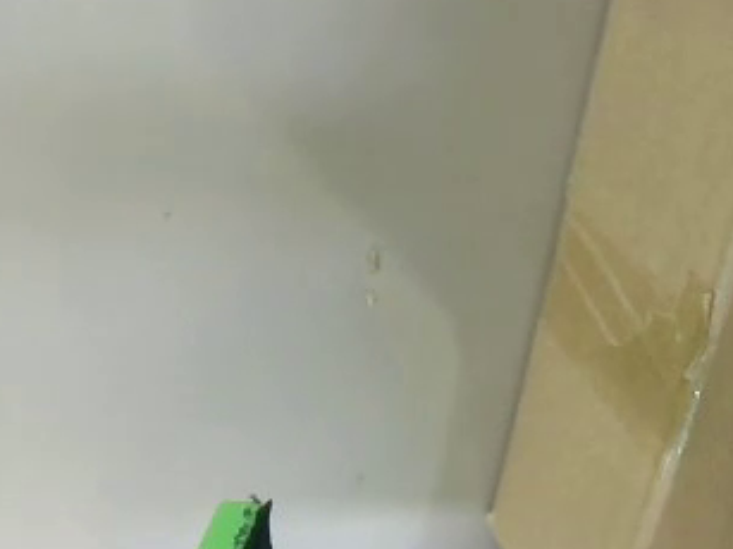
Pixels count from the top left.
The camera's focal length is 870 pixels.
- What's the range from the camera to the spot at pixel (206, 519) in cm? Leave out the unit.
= 32.5
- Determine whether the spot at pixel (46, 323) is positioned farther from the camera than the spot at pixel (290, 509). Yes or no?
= no
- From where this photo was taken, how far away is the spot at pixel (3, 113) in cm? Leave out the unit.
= 25.4
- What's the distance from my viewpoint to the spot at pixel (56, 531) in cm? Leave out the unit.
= 31.2
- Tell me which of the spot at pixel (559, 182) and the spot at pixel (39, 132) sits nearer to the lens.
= spot at pixel (39, 132)
